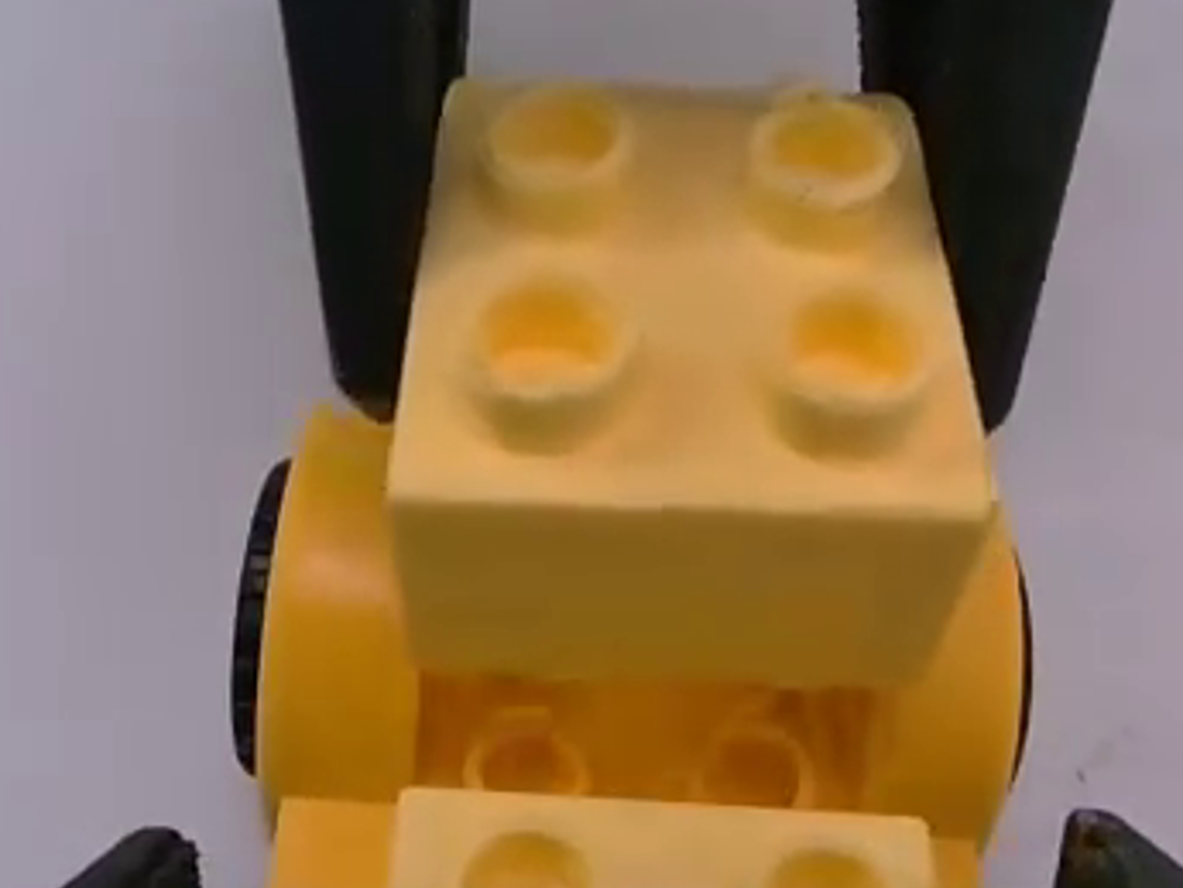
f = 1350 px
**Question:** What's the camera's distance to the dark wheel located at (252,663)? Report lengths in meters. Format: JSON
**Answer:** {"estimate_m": 0.102}

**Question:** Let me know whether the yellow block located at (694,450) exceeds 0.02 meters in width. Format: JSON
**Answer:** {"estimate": true}

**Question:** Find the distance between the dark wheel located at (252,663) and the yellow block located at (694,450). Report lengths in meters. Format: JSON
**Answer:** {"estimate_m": 0.046}

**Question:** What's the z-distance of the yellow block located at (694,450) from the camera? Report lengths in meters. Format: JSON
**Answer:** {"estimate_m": 0.073}

